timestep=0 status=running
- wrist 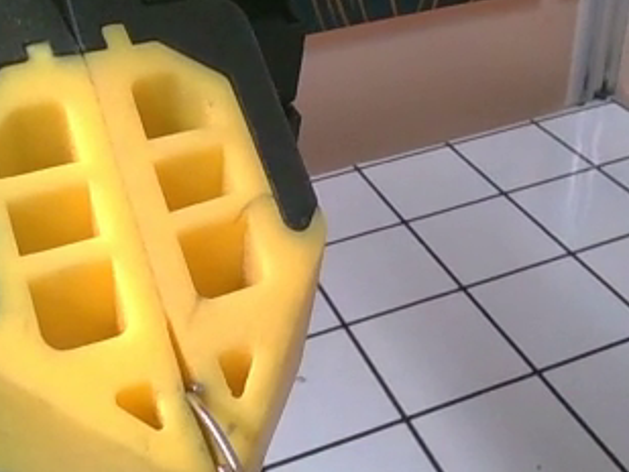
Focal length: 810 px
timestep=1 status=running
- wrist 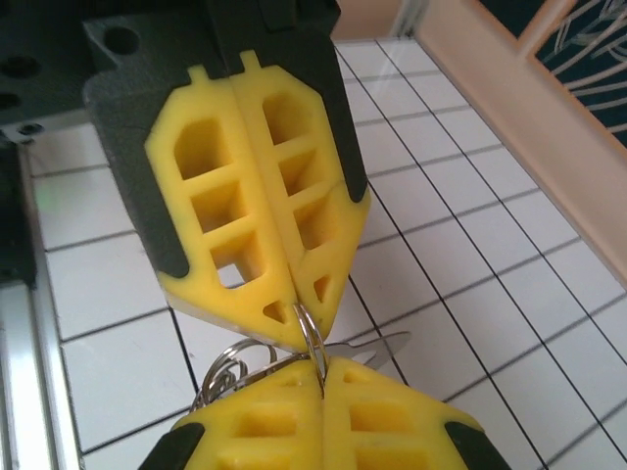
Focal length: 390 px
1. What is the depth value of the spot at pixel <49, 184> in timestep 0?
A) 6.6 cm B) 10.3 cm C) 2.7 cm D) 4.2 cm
B) 10.3 cm
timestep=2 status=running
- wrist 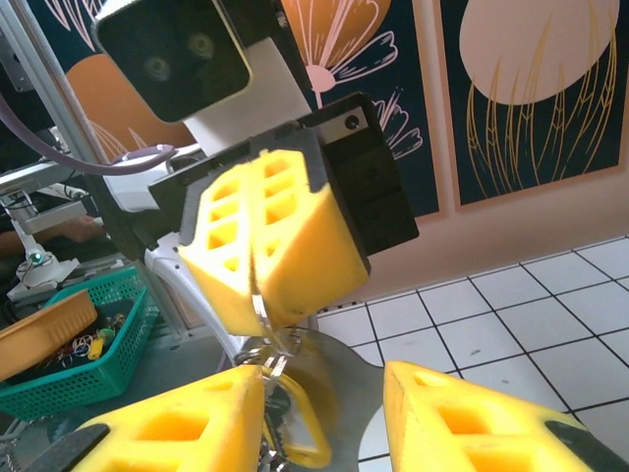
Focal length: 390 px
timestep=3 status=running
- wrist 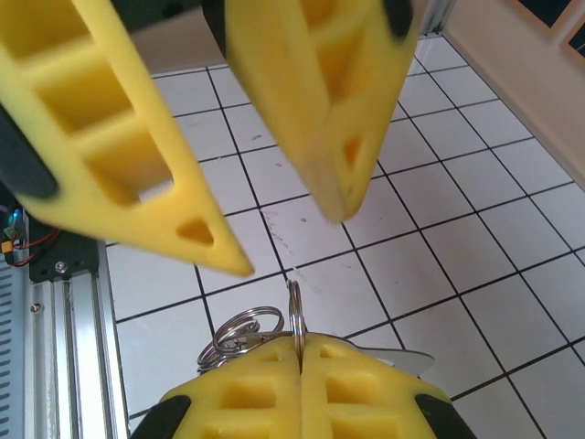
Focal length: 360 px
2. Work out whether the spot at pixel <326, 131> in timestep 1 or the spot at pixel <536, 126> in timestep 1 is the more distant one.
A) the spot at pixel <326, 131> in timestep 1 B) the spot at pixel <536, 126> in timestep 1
B) the spot at pixel <536, 126> in timestep 1
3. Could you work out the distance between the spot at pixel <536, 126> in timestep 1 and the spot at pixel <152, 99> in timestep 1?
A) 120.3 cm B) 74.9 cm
B) 74.9 cm
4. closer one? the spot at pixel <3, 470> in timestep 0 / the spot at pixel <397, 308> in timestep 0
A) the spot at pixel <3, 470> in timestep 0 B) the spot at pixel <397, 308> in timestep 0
A) the spot at pixel <3, 470> in timestep 0
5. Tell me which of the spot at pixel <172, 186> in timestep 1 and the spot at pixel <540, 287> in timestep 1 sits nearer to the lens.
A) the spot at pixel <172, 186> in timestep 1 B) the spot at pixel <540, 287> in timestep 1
A) the spot at pixel <172, 186> in timestep 1
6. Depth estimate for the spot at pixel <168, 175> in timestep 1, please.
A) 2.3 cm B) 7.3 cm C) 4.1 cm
B) 7.3 cm
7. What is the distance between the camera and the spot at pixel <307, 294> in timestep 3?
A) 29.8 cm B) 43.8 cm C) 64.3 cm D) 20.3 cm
B) 43.8 cm
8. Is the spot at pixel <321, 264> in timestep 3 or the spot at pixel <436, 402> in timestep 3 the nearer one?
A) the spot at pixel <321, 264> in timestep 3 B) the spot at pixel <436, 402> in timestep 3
B) the spot at pixel <436, 402> in timestep 3
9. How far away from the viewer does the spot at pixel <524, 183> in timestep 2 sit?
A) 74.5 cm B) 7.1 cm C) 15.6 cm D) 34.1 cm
A) 74.5 cm
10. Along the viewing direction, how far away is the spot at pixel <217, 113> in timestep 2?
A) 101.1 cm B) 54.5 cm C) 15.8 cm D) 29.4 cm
C) 15.8 cm
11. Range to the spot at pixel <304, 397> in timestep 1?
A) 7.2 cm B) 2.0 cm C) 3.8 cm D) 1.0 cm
A) 7.2 cm
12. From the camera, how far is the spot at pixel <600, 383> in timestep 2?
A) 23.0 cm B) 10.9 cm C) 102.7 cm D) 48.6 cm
D) 48.6 cm
